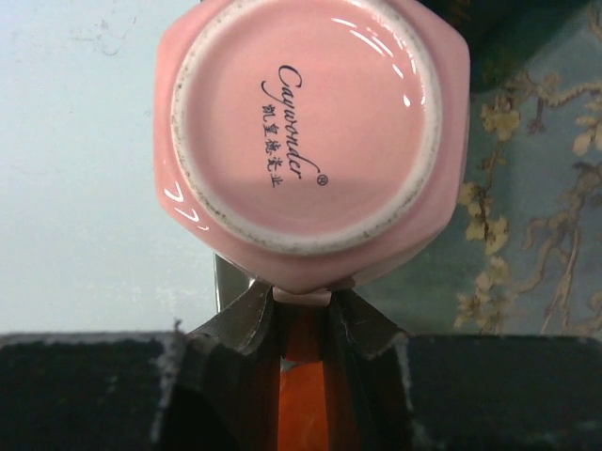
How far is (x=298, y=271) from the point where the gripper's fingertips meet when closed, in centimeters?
7.4

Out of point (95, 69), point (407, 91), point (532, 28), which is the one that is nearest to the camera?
point (407, 91)

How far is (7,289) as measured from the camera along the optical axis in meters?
0.215

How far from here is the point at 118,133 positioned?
194mm

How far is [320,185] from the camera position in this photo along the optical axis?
6.9 cm

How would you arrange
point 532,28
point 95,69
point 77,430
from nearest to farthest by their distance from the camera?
point 77,430 < point 532,28 < point 95,69

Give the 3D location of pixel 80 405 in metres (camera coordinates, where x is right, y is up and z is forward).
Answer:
(-0.019, -0.015, 0.031)

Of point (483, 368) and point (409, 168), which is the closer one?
point (483, 368)

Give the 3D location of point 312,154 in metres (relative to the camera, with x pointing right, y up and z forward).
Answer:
(0.001, 0.014, 0.069)

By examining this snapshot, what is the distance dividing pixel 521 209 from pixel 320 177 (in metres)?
0.138

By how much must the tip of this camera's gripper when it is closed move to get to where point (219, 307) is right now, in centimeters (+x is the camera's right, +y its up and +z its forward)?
(-4.4, -2.5, 4.3)

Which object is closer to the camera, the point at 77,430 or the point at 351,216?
the point at 77,430

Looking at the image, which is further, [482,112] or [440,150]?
[482,112]

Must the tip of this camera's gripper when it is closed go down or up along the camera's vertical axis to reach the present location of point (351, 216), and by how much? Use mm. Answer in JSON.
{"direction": "up", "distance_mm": 19}

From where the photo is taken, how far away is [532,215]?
0.167 meters

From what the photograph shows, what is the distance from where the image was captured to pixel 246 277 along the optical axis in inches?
7.40

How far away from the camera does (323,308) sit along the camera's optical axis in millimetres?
101

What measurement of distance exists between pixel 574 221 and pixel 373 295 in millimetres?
97

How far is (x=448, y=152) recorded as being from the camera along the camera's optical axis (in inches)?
2.66

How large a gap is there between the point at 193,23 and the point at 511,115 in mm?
146

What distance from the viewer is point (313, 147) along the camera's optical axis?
69 mm

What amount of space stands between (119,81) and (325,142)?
0.557ft

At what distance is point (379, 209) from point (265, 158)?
0.023 m

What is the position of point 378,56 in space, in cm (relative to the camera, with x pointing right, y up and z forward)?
(1.3, 3.1, 6.7)

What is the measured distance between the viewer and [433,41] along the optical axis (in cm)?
6.9

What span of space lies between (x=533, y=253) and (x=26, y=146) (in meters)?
0.269

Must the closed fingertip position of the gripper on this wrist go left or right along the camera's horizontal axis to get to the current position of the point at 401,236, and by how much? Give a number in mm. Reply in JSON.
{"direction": "right", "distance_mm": 19}
